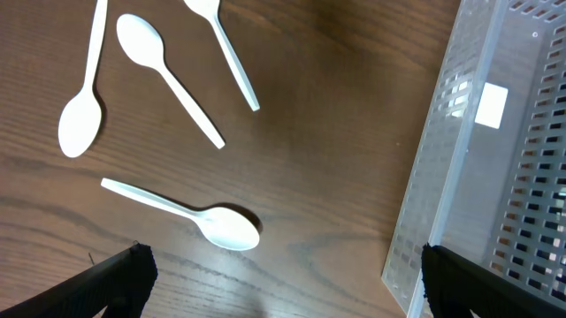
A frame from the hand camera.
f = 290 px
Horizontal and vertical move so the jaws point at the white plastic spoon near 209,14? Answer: 77 mm left, 77 mm up
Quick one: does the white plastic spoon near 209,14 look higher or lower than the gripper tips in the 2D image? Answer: Higher
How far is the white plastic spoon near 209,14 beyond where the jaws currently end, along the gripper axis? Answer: Approximately 253 mm
